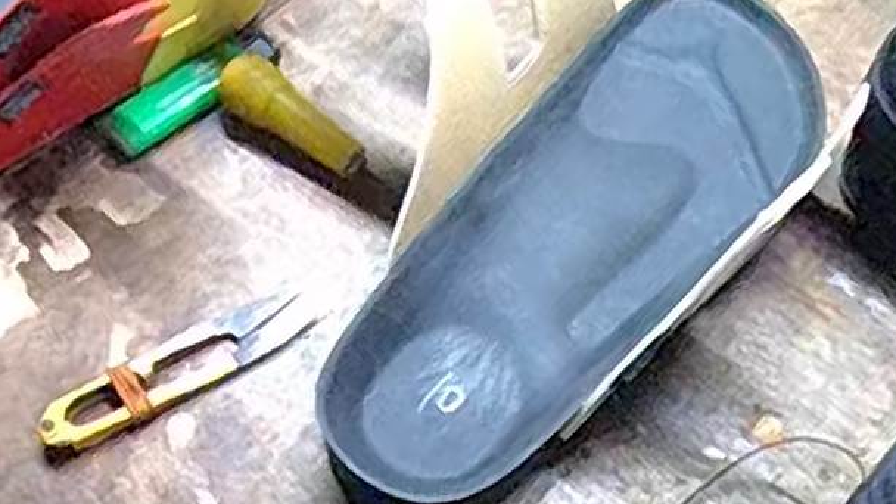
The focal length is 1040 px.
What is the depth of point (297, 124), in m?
0.413
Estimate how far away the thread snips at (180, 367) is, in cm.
37.6
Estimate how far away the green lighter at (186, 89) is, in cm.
44.0
